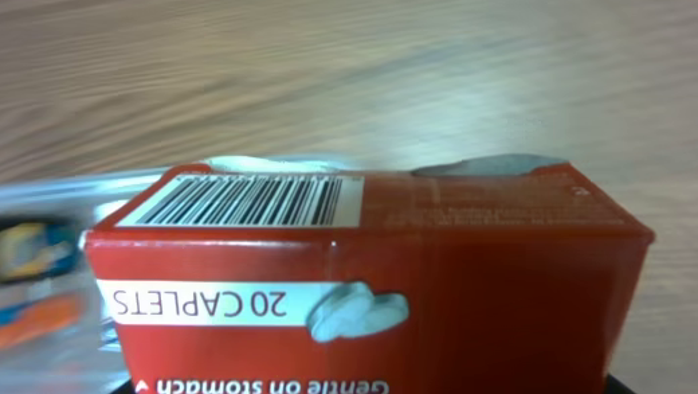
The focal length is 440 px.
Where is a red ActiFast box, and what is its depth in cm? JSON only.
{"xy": [353, 300], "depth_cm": 5.5}
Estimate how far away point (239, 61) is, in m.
0.35
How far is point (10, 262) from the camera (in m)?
0.31
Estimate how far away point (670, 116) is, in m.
0.30
